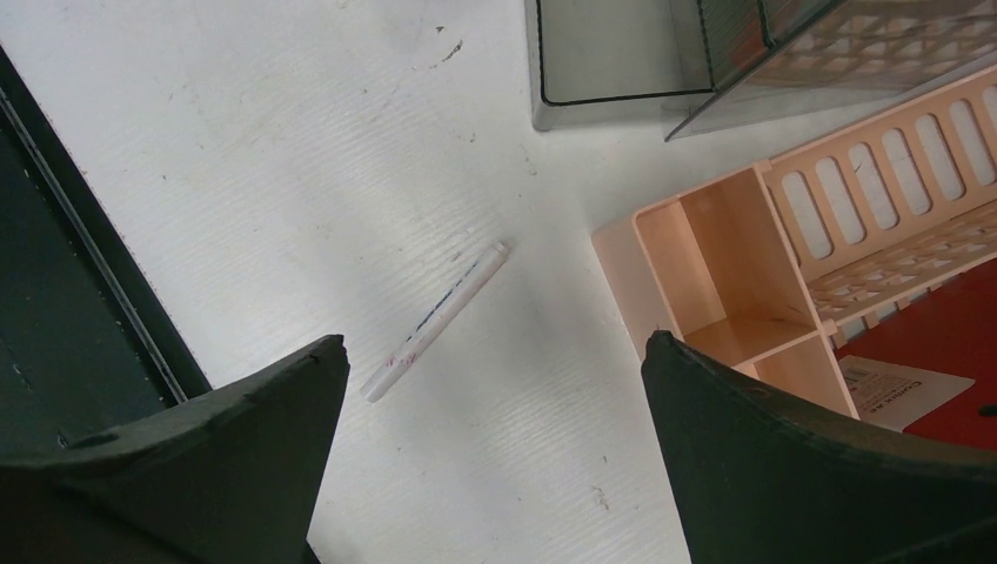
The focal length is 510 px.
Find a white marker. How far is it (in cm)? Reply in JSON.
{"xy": [489, 261], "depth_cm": 31.0}
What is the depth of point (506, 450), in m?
0.31
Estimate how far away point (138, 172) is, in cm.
30.5
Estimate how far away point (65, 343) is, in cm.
30.3
